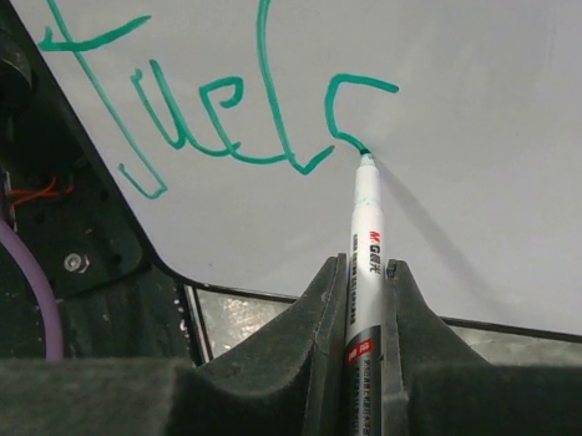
(1) How far into the scene is the white marker at [365, 269], counting from the camera, in millimetres?
Solution: 136
(2) How far into the scene is the point at [86, 20], counting from the camera, in millimetres?
Solution: 180
(3) How far into the scene is the point at [491, 128], counting from the camera, in millimetres?
Solution: 161
(4) How far into the scene is the point at [157, 42], counting from the camera, in millimetres?
Solution: 178
(5) How far into the scene is the point at [177, 80], counting from the camera, in millimetres?
Solution: 187
